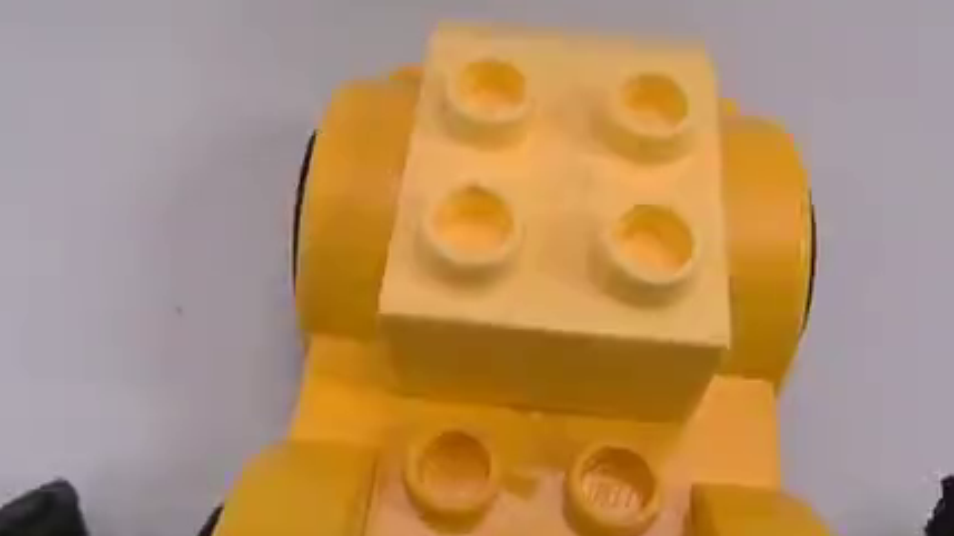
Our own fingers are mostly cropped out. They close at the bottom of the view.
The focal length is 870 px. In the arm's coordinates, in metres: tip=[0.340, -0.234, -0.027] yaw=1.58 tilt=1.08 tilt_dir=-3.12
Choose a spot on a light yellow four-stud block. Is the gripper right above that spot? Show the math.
Light yellow four-stud block: pixel (559, 207)
Where the gripper would land: (514, 528)
Gap right in the image ~ 0.005 m
Gap up in the image ~ 0.024 m
Image right, in the arm's axes = (cos(yaw), sin(yaw)) = (cos(1.58), sin(1.58)) = (-0.009, 1.000)
Image up, in the arm's axes = (-sin(yaw), cos(yaw)) = (-1.000, -0.009)
Move = gap right * image right + gap up * image up = 0.005 * (-0.009, 1.000) + 0.024 * (-1.000, -0.009) = (-0.024, 0.005) m
Target = tip + move = (0.340, -0.234) + (-0.024, 0.005) = (0.316, -0.229) m
Length of the move = sqrt((-0.024)**2 + 0.005**2) = 0.025 m
Lined up (within 0.02 m)? 0.025 >= 0.02, so no
